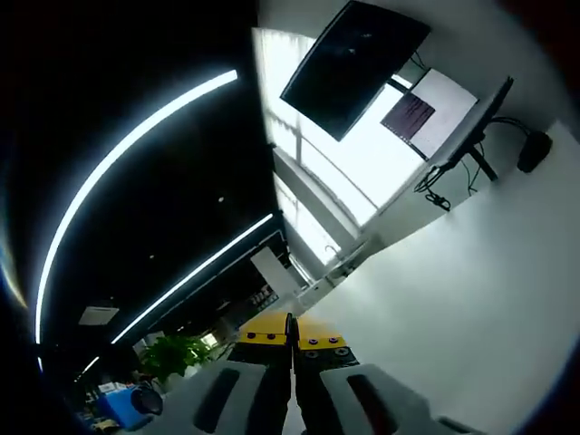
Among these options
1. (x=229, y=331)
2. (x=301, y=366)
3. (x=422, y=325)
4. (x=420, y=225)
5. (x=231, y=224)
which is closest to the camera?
(x=301, y=366)

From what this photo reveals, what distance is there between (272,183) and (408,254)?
330.4 centimetres

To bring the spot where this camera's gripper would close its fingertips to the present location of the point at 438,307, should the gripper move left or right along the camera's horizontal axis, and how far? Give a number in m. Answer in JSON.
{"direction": "right", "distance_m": 0.162}

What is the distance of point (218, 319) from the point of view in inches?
177.88

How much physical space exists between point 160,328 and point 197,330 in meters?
1.127

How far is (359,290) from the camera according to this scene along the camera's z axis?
581mm

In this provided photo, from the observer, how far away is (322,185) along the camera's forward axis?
2283mm

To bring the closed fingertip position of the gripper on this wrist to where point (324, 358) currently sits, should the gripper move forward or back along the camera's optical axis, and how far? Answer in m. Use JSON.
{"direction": "back", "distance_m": 0.062}

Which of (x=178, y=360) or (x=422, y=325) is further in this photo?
(x=178, y=360)

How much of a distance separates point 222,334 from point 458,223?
5463 millimetres

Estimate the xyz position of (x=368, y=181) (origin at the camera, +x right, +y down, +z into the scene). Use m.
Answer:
(0.565, -0.356, 1.532)

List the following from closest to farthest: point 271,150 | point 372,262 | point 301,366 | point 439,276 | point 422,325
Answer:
point 301,366, point 422,325, point 439,276, point 372,262, point 271,150

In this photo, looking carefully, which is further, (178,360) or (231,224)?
(231,224)

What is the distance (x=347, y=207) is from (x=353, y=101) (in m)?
1.574

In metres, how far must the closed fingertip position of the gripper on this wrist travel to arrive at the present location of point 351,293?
0.564

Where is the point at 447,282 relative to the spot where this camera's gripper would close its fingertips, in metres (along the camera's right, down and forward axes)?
(0.200, 0.030, 0.083)

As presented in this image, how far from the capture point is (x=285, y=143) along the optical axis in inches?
92.17

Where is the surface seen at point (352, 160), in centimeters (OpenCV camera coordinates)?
(43.1, -53.7, 154.1)

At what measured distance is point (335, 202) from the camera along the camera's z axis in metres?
2.261

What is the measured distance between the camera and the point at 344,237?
2379mm

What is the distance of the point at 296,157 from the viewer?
2.316 m

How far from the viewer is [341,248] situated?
8.935 feet

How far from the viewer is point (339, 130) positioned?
638 mm

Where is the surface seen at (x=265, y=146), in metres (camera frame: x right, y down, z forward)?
(-0.560, -1.194, 2.760)

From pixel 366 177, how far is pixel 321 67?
1079 millimetres

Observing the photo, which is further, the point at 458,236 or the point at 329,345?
the point at 458,236

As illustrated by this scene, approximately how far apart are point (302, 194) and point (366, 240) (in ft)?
3.767
